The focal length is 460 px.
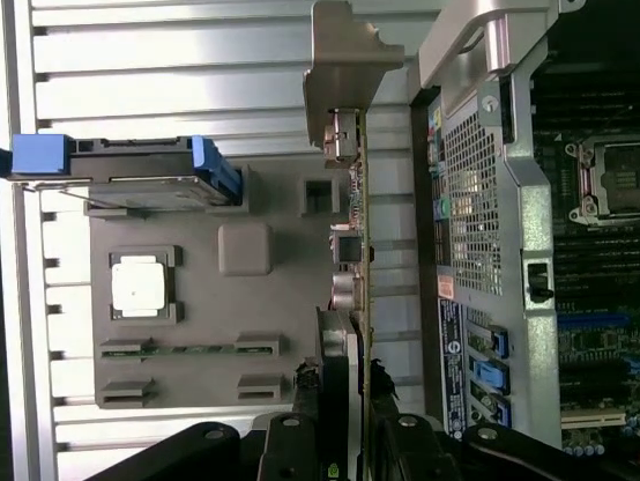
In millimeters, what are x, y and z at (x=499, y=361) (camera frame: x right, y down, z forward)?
(105, 70, 262)

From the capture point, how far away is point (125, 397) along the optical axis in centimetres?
36.7

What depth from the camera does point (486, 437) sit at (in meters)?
0.101

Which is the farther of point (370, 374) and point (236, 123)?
point (236, 123)

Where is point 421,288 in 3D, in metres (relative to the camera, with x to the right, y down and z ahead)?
(0.086, 0.041, 0.385)

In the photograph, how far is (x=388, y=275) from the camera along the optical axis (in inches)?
15.82

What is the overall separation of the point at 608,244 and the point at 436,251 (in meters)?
0.149

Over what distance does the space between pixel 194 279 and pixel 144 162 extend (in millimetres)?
168

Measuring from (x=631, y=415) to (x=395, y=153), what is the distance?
303mm

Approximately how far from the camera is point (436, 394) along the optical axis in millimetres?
382

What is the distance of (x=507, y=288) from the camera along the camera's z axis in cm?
25.0

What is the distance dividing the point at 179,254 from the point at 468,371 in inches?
10.16

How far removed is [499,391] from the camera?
0.848 feet

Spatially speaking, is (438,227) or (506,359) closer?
(506,359)

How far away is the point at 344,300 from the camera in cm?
15.5

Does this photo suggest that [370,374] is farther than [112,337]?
No

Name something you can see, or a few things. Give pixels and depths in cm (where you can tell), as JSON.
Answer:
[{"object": "gpu", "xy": [352, 264]}, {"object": "holder", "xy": [246, 303], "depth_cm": 39.2}]

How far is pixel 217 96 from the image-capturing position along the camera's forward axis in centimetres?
40.1
